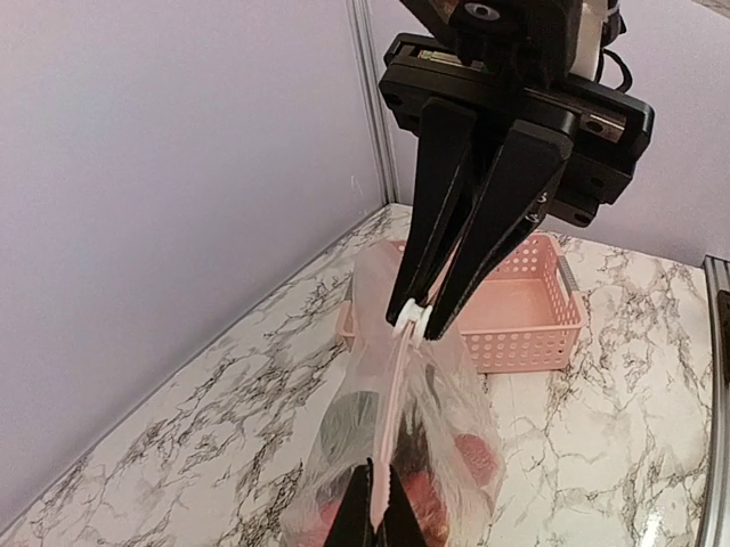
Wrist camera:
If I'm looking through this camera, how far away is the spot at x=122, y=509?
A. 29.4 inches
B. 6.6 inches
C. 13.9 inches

C

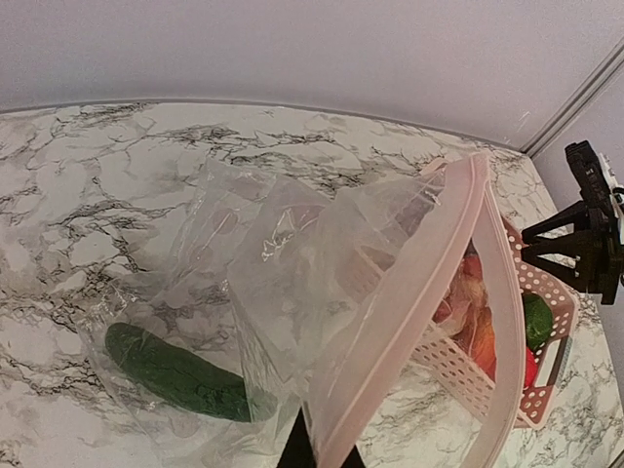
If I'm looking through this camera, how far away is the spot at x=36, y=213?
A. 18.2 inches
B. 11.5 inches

B

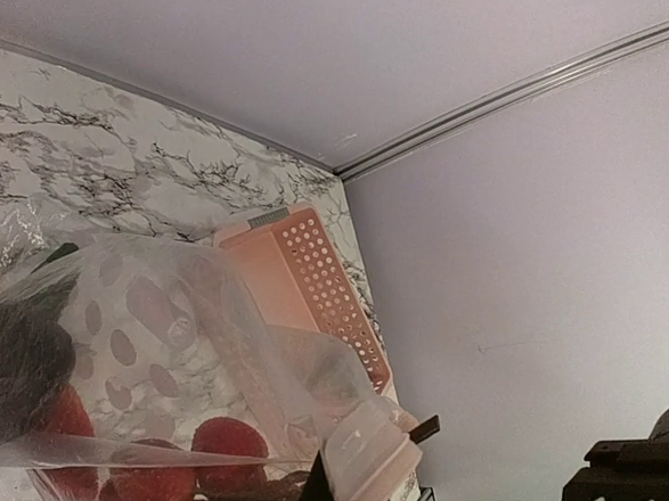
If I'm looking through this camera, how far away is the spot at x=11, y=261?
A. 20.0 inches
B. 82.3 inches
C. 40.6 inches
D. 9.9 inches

D

